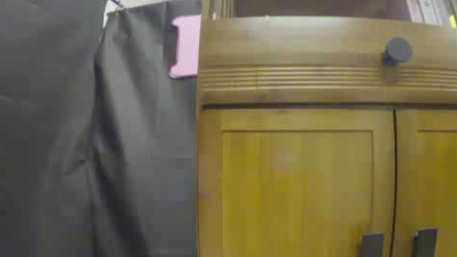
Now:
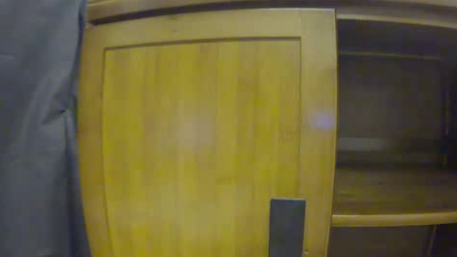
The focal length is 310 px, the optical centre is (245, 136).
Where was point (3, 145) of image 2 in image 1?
[27, 188]
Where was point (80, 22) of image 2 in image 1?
[96, 73]
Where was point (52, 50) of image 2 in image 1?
[71, 102]
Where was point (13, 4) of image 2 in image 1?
[36, 56]
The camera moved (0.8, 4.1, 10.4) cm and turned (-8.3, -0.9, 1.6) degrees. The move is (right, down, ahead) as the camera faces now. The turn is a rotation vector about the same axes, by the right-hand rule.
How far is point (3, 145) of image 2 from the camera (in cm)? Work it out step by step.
Same point in image 1: (27, 188)
Lens distortion: too large to triangulate
Estimated depth: about 49.6 cm
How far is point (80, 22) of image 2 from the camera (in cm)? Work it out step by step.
Same point in image 1: (96, 73)
Lens distortion: too large to triangulate
Estimated depth: about 73.3 cm
